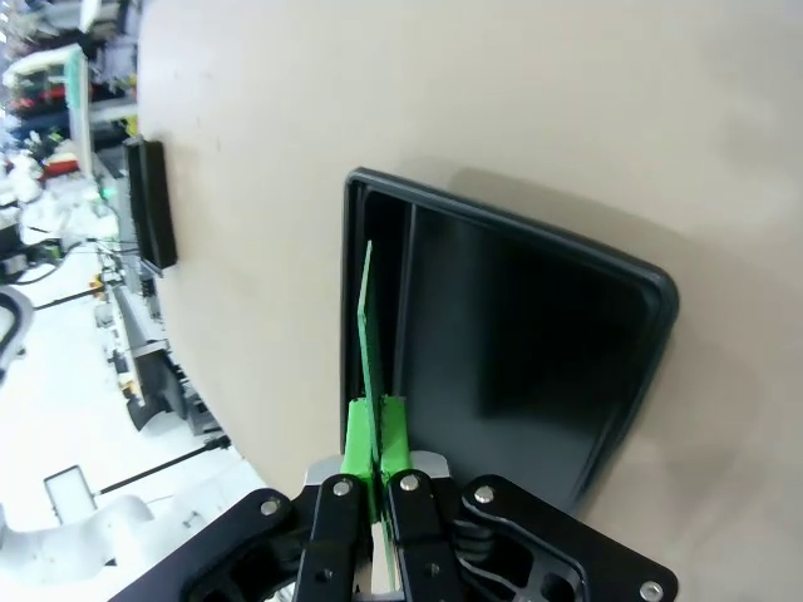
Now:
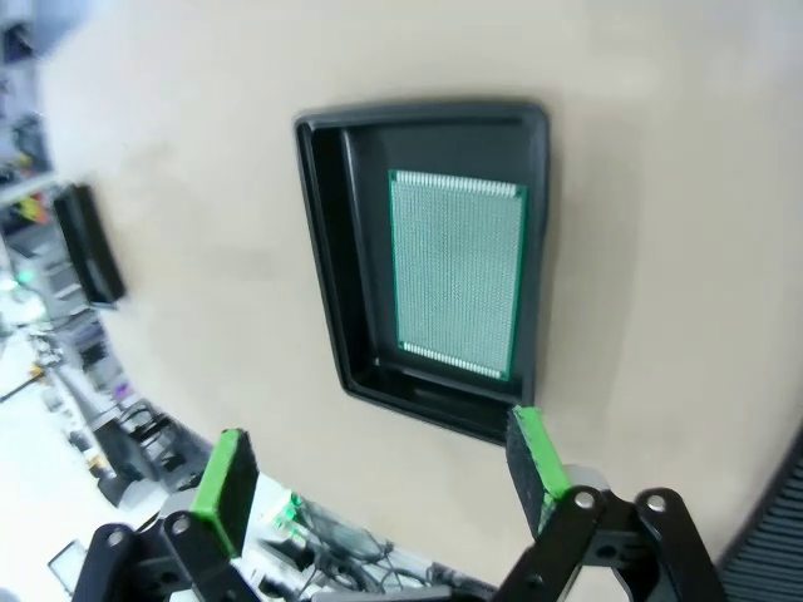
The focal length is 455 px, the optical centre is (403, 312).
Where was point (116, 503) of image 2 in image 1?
[139, 427]
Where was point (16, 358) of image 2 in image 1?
[81, 266]
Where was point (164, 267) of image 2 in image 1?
[213, 256]
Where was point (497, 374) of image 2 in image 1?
hidden
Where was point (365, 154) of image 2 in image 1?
[431, 233]
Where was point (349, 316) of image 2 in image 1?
hidden
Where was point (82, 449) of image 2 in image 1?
[119, 371]
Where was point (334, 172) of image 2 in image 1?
[388, 244]
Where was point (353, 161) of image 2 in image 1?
[414, 235]
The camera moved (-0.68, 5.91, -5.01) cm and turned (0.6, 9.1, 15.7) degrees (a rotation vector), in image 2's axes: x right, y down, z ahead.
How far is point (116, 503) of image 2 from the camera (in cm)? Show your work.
In image 1: (139, 427)
Lens distortion: too large to triangulate
Estimated depth ≈ 276.2 cm
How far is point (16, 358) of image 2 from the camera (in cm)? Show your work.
In image 1: (81, 266)
Lens distortion: too large to triangulate
Estimated depth ≈ 191.8 cm
